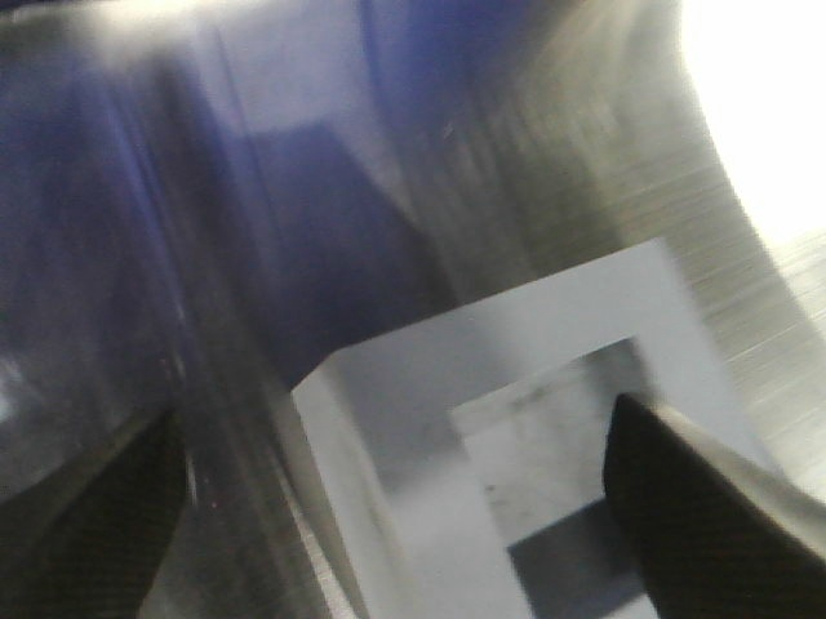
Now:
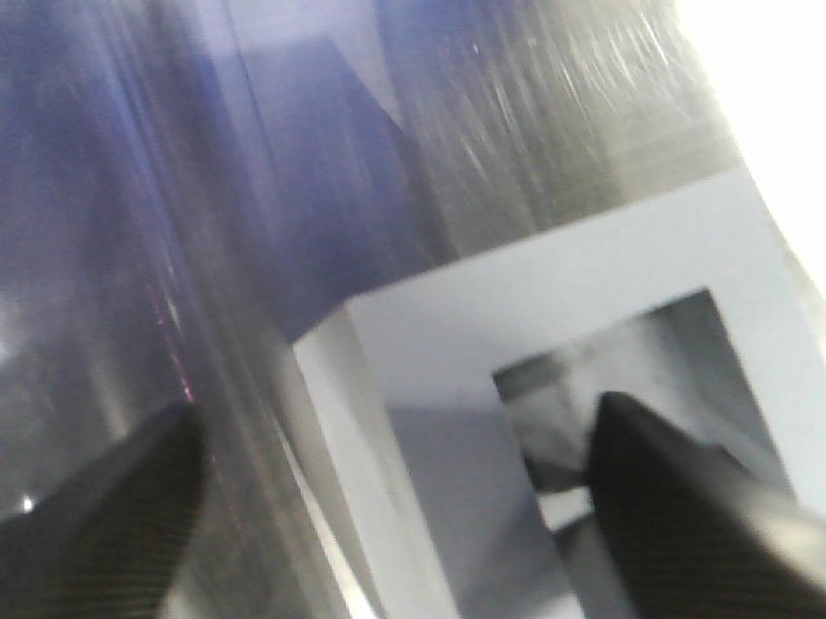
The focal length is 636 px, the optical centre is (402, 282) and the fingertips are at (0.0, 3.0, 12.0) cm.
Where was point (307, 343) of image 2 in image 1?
[303, 388]
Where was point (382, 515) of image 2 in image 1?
[364, 536]
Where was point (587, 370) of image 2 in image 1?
[534, 409]
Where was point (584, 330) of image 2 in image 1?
[533, 373]
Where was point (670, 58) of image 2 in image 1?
[624, 131]
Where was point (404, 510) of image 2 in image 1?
[379, 526]
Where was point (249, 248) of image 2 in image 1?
[252, 306]
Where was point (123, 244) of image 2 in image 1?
[136, 306]
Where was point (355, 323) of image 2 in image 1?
[344, 368]
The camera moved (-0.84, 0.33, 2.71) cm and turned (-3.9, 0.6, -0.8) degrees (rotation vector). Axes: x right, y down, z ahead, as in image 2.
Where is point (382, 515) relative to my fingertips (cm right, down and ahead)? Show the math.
Same point in image 1: (364, 536)
Lens distortion: small
With the camera's turn undone = (364, 536) rotated by (3.9, -0.6, 0.8) degrees = (355, 487)
Parallax in y = 487 - 515 = -28 px
Pixels from centre = 487 - 282 = 205 px
Depth = (focal length * move down - pixels from centre * move ahead) / parallax = (636 * 0.33 - 205 * 2.71) / (-28) = (209.88 - 555.55) / (-28) = -345.67 / (-28) = 12.3 cm
Right of the camera = (x - centre x) * depth / focal length = (382 - 402) * 12.3 / 636 = -0.4 cm
Down from the camera = (y - centre y) * depth / focal length = (515 - 282) * 12.3 / 636 = 4.5 cm
From the fingertips = (right, down, depth) - fingertips = (-0.4, 4.5, 12.3) - (0.0, 3.0, 12.0) = (-0.4, 1.5, 0.3) cm
Would the fingertips close on that exact spot? maybe
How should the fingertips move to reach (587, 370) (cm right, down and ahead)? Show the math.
Same point in image 1: (534, 409)
Lens distortion: small
With the camera's turn undone = (534, 409) rotated by (3.9, -0.6, 0.8) degrees = (524, 366)
Parallax in x = 524 - 587 = -63 px
Pixels from centre = 524 - 402 = 122 px
Depth = (focal length * move right - pixels from centre * move ahead) / parallax = (636 * (-0.84) - 122 * 2.71) / (-63) = (-534.24 - 330.62) / (-63) = -864.86 / (-63) = 13.7 cm
Right of the camera = (x - centre x) * depth / focal length = (587 - 402) * 13.7 / 636 = 4.0 cm
Down from the camera = (y - centre y) * depth / focal length = (370 - 282) * 13.7 / 636 = 1.9 cm
From the fingertips = (right, down, depth) - fingertips = (4.0, 1.9, 13.7) - (0.0, 3.0, 12.0) = (4.0, -1.1, 1.7) cm
Would the fingertips close on that exact spot? no
